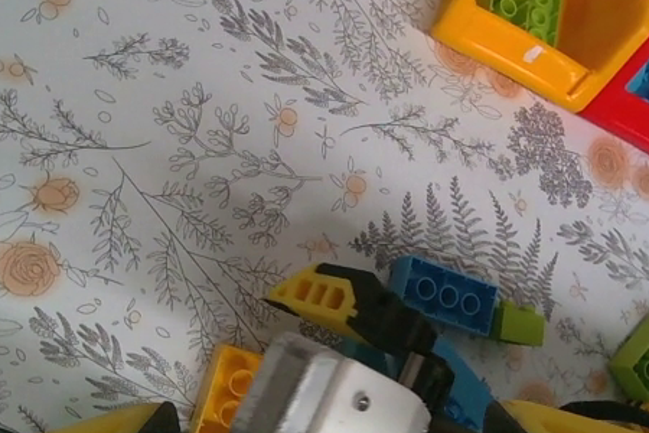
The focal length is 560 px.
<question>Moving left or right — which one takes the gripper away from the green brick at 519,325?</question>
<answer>Left</answer>
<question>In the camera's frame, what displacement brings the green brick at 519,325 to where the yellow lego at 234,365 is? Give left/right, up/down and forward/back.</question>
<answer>Left by 16.4 centimeters, down by 1.1 centimeters and back by 5.0 centimeters</answer>
